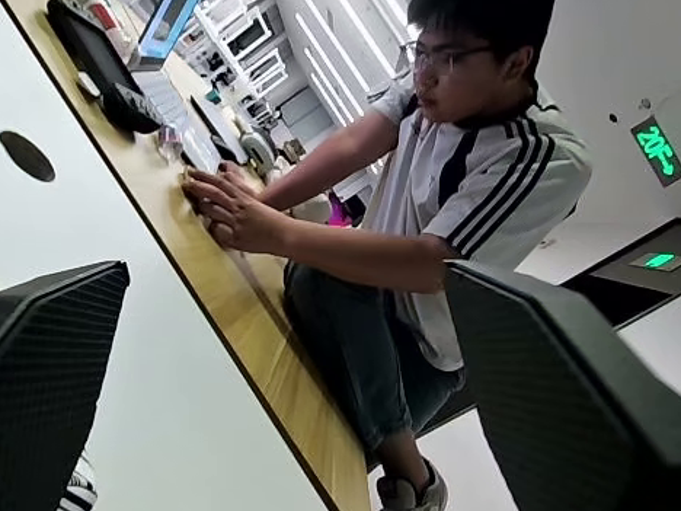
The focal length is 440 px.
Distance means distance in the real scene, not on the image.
The distance separating the spot at 514,185 and the spot at 221,427 is roughly 0.606m.
The real-world distance between the spot at 239,454 and the spot at 179,102 is approximately 0.813m.
The spot at 239,454 has a depth from the camera of 0.375m.
Of the two, the spot at 26,446 and the spot at 42,169, the one nearest the camera is the spot at 26,446.
